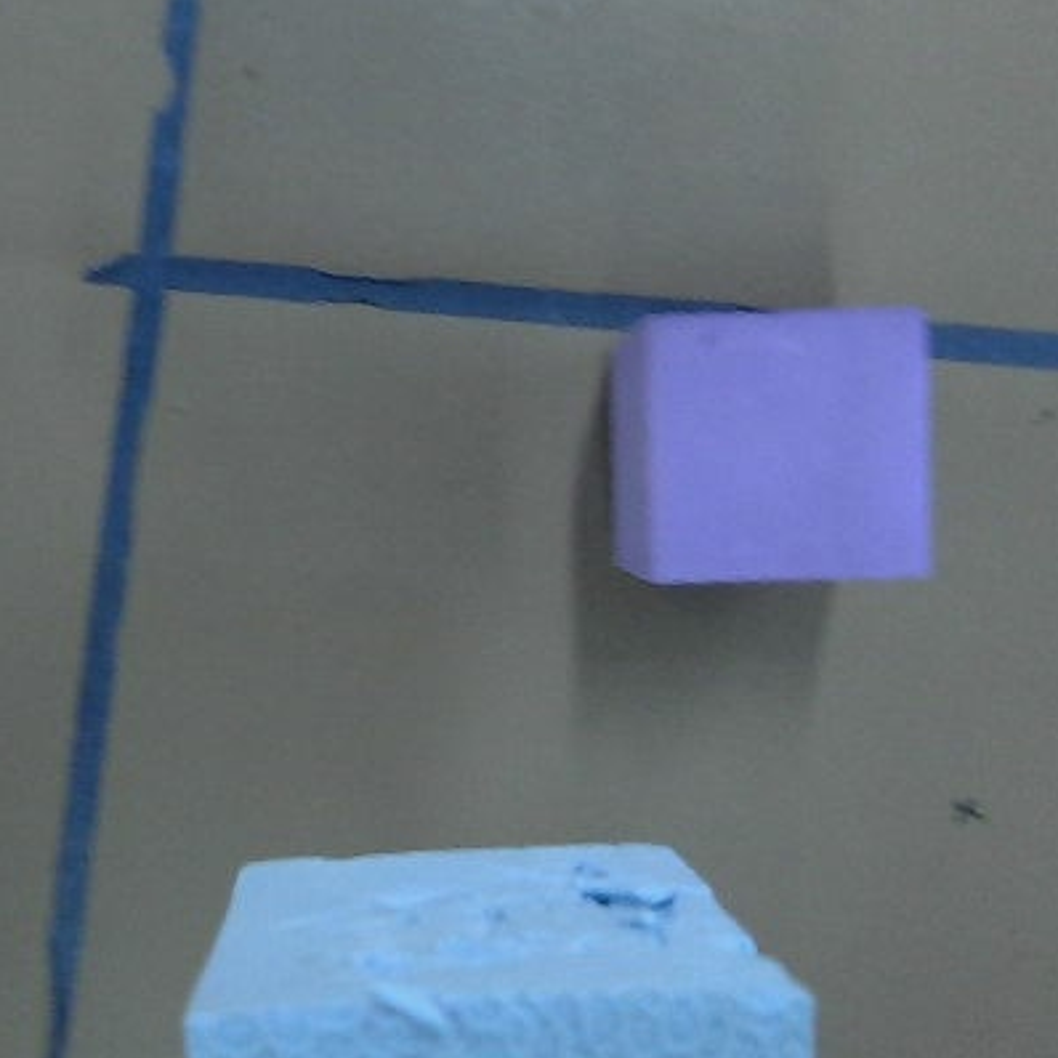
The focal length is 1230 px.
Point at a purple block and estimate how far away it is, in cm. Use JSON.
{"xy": [769, 431], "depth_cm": 27.1}
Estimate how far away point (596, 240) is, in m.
0.332
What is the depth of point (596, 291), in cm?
33.2
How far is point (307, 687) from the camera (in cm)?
33.7
